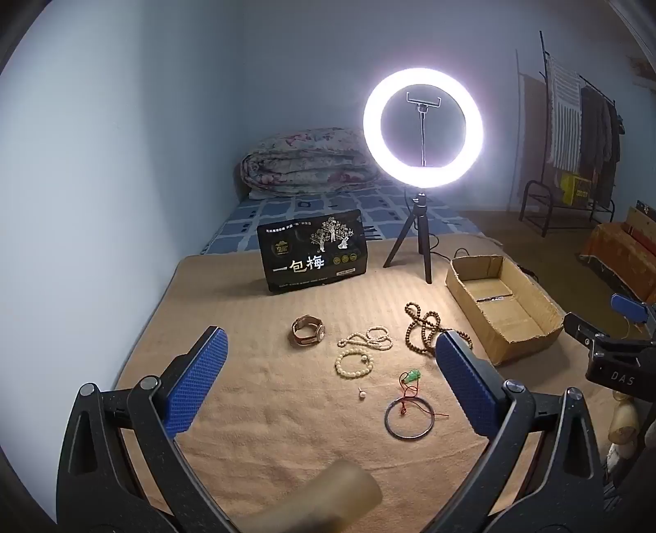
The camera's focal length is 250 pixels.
Scanning the photo from the right edge inward, does the brown-strap watch at (x=308, y=331) show up earlier than the tripod at (x=422, y=235)?
Answer:
No.
Discarding the one that sits lower in the picture, which of the brown-strap watch at (x=308, y=331) or the tripod at (x=422, y=235) is kept?
Answer:
The tripod.
If the tripod at (x=422, y=235) is dragged toward the brown-strap watch at (x=308, y=331), which side of the tripod at (x=422, y=235) leads, left or right?
Answer:
Left.
